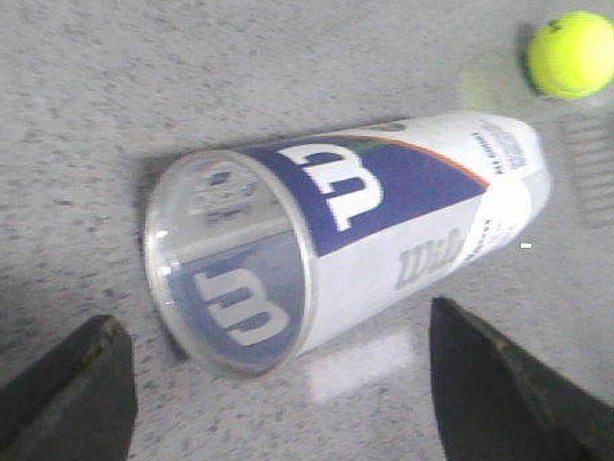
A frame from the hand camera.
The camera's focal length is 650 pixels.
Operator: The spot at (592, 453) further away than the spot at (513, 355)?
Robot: no
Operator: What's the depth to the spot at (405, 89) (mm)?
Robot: approx. 382 mm
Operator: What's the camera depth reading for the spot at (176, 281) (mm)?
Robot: approx. 234 mm
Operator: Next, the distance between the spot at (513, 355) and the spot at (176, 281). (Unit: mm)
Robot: approx. 157 mm
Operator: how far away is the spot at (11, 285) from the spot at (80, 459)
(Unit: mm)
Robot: approx. 118 mm
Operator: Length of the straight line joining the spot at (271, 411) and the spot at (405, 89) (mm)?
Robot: approx. 209 mm
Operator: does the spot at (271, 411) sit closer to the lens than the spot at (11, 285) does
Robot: no
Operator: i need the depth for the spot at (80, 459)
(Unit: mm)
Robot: approx. 92 mm
